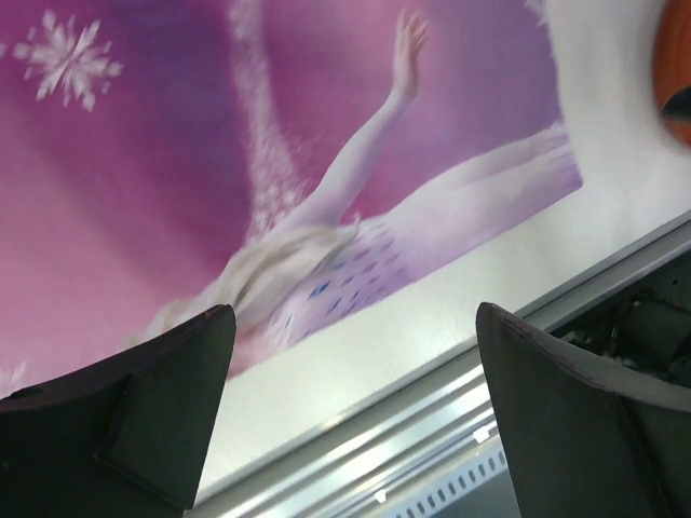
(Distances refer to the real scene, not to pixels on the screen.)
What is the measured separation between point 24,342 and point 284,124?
197mm

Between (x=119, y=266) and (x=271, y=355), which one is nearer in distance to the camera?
(x=119, y=266)

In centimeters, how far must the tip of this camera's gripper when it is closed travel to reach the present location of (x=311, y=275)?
13.4

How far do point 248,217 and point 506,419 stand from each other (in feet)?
0.614

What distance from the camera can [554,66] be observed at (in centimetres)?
28.3

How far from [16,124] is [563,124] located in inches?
13.05

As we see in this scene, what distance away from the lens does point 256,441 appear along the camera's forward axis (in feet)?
1.030

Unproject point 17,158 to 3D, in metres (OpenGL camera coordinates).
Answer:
(-0.167, 0.051, -0.209)

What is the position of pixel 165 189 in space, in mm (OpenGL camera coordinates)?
(-104, 39, -235)

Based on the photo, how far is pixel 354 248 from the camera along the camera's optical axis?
28.2 centimetres

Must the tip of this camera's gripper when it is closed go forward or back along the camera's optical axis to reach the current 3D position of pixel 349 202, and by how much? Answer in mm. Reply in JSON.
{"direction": "forward", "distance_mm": 123}

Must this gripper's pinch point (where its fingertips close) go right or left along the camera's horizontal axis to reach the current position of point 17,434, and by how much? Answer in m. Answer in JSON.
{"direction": "left", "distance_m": 0.045}

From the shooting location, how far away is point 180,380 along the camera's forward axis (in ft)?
0.344

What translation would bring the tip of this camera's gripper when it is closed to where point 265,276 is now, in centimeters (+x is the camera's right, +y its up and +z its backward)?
(-5.6, 0.8, -12.1)

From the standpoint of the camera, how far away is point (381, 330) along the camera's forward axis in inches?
12.35

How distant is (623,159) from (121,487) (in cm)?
37.9

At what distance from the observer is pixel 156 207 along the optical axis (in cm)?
23.7

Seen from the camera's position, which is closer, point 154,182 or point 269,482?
point 154,182

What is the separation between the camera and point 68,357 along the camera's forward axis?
25.1 centimetres

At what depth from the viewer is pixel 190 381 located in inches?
4.37

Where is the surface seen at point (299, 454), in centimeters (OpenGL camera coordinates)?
(-4.1, -15.4, -33.1)

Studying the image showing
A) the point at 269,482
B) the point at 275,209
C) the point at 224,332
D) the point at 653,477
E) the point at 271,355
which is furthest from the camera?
the point at 269,482

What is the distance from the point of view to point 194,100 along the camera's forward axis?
22.6 centimetres

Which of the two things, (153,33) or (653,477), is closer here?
(653,477)

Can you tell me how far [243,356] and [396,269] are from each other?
120 millimetres

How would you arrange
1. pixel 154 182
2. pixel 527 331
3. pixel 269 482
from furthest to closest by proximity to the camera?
pixel 269 482 > pixel 154 182 > pixel 527 331

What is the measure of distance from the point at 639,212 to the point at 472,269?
162mm
